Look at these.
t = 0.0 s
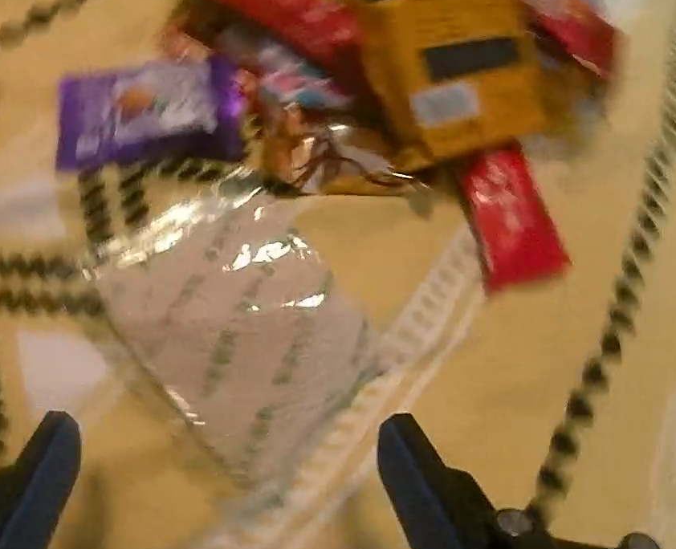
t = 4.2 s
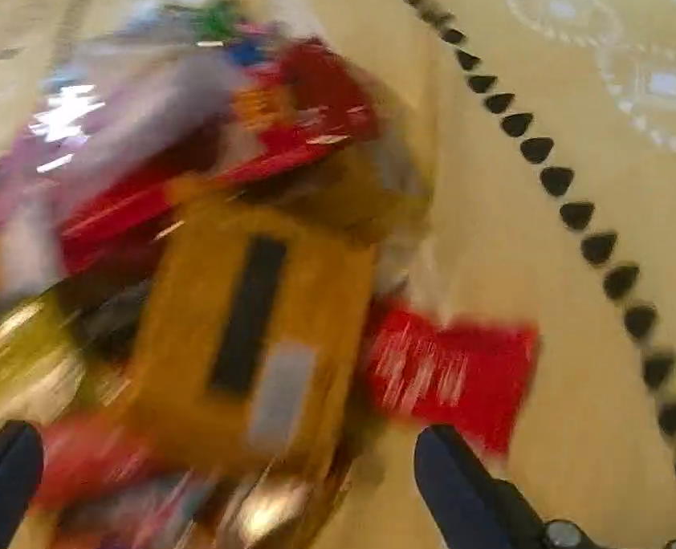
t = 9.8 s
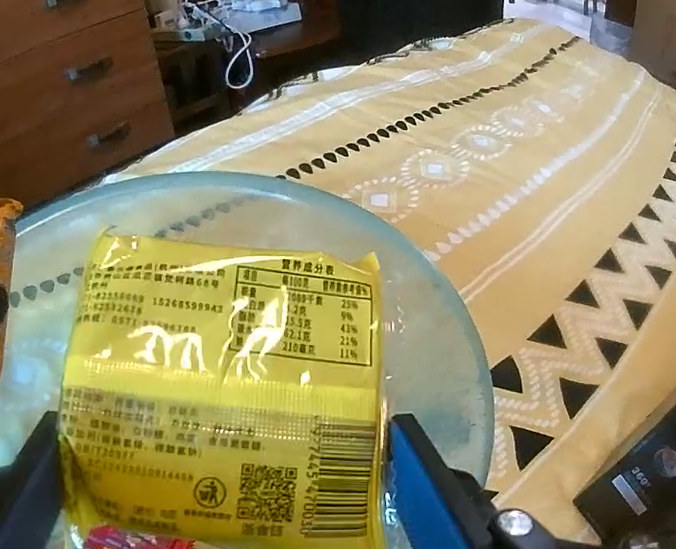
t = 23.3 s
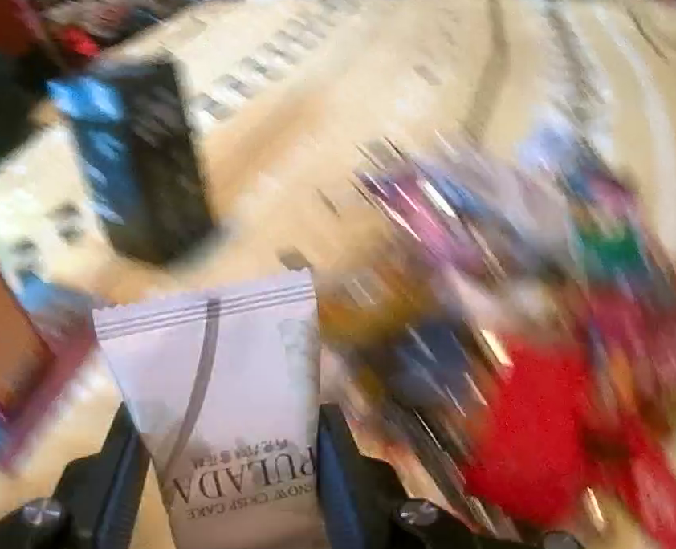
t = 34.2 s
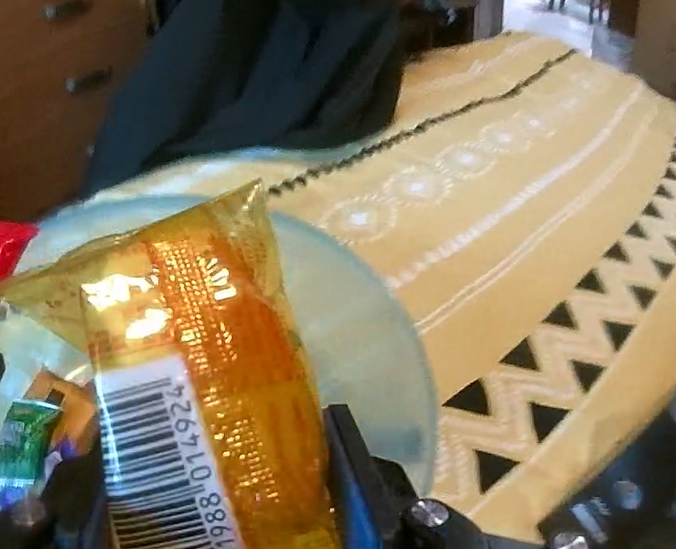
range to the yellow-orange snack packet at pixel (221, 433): 9 centimetres
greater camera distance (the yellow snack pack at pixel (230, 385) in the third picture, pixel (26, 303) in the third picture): pixel (26, 303) in the third picture
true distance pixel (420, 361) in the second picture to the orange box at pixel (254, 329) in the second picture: 6 centimetres
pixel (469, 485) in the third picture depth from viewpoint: 9 centimetres
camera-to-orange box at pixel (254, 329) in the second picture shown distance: 15 centimetres
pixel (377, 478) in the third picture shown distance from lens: 10 centimetres
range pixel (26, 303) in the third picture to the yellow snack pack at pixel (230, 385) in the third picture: 39 centimetres
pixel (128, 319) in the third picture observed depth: 11 centimetres
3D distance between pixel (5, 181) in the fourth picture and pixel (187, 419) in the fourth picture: 77 centimetres
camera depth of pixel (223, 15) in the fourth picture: 116 centimetres
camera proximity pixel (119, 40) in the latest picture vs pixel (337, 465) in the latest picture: pixel (337, 465) in the latest picture
